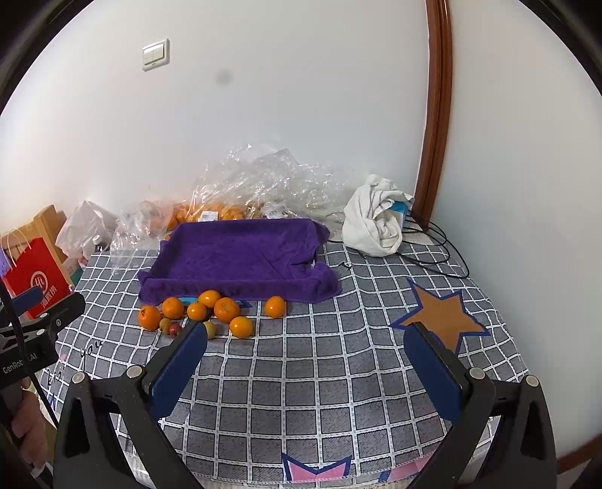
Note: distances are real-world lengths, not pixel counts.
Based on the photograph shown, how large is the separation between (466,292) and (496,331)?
114mm

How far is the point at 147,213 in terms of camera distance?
1.691 ft

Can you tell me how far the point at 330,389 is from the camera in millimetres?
261

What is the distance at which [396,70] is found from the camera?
46.2cm

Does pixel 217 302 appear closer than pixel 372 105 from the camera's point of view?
Yes

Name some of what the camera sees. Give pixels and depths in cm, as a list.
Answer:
- purple towel-lined tray [241,255]: 47.8 cm

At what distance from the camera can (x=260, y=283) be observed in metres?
0.37

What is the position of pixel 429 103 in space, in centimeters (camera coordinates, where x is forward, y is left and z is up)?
(50.5, -37.0, 45.4)

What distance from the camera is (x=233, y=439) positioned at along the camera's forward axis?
0.668 ft

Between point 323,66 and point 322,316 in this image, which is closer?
point 322,316

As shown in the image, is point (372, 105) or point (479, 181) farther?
point (372, 105)

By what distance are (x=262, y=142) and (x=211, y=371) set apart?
0.56 meters

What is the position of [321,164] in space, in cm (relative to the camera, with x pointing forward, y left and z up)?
(62.4, -4.7, 26.2)

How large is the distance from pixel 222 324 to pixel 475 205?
62.2cm

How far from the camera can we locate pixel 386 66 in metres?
0.46

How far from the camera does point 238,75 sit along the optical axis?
45.1 centimetres

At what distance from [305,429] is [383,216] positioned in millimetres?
449

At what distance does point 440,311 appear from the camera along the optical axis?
0.36m
